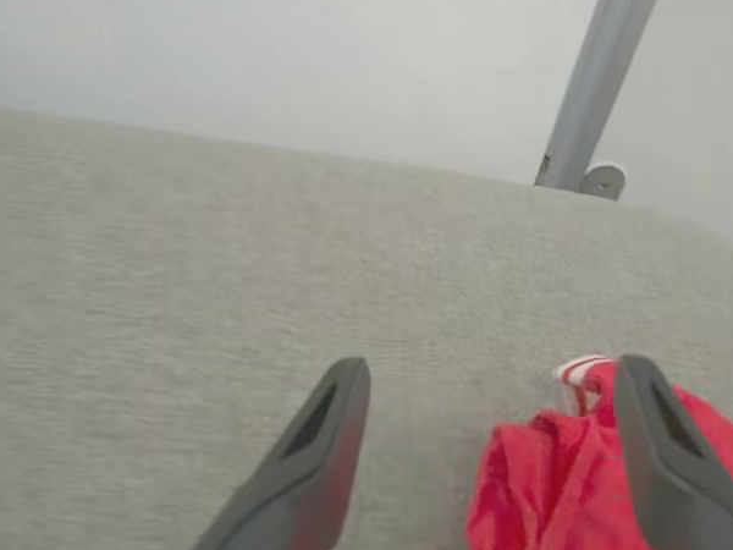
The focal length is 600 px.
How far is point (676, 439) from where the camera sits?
0.081 m

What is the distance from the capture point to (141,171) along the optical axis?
317mm

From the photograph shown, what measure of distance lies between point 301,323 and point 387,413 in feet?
0.176

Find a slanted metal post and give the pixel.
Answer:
[622, 15]

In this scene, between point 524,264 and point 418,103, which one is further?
point 418,103

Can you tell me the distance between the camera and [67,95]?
0.486 meters

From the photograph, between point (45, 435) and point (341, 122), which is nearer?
point (45, 435)

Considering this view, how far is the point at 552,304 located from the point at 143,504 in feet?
0.632

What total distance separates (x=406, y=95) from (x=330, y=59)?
0.064 metres

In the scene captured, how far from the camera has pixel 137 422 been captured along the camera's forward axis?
219 millimetres

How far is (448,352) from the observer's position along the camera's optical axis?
0.260 meters

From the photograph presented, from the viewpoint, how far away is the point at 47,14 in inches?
17.36

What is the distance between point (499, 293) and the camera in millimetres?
291

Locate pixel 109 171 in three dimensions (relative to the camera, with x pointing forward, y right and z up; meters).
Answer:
(0.314, -0.121, 0.050)

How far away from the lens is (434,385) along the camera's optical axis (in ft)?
0.808

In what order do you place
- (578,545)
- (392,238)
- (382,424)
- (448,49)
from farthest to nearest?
(448,49) > (392,238) > (382,424) > (578,545)

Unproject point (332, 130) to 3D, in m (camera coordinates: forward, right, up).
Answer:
(0.505, -0.025, 0.118)

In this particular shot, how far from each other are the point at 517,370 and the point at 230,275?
0.428 feet
